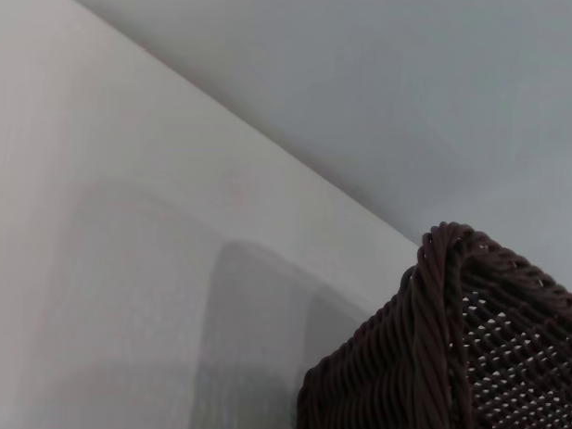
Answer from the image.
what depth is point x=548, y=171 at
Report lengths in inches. 17.1 inches
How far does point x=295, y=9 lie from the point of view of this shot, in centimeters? 31.5 centimeters
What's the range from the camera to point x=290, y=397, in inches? 10.7 inches
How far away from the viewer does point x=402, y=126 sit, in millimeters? 390 millimeters
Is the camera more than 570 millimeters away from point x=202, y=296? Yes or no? No
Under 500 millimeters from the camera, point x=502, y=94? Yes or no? Yes
